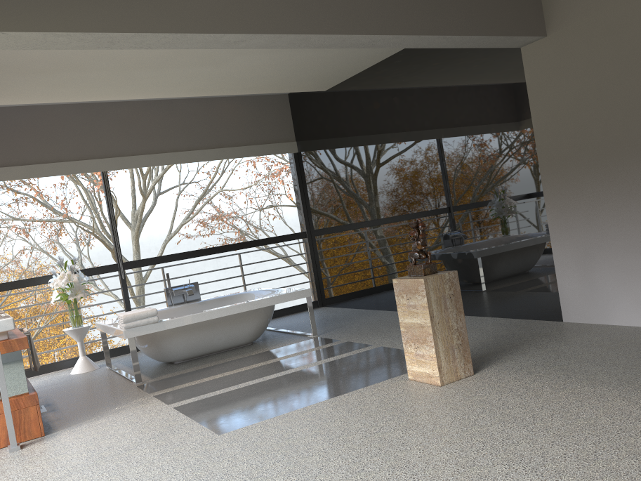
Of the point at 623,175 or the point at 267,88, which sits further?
the point at 267,88

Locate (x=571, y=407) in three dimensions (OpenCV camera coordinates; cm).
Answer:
(129, 86, 322)

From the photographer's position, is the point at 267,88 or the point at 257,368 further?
the point at 267,88

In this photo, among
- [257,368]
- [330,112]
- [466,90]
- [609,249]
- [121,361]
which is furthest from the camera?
[330,112]

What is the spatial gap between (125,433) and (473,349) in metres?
2.61

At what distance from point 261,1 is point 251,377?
9.49 feet

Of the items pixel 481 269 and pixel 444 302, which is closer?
pixel 444 302

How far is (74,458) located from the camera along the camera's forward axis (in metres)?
3.69

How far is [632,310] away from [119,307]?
21.5 feet

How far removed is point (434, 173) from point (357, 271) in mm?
1958

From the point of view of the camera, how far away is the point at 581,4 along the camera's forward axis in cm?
468

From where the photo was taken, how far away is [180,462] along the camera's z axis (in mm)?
3335

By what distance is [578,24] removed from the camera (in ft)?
15.5

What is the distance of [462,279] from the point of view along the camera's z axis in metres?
6.23

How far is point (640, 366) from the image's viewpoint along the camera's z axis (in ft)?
12.2

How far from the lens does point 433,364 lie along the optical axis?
3.98m

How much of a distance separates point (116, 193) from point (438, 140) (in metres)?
5.03

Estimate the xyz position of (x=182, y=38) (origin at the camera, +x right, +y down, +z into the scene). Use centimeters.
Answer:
(-79, -115, 354)

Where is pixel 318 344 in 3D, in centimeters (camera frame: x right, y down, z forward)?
(-2, 101, 602)

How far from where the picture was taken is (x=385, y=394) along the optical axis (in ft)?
13.1

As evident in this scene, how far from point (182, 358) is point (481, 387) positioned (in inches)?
132

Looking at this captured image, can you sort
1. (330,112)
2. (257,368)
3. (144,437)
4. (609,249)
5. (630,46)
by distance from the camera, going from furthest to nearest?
(330,112), (257,368), (609,249), (630,46), (144,437)

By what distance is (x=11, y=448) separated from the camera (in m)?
4.04
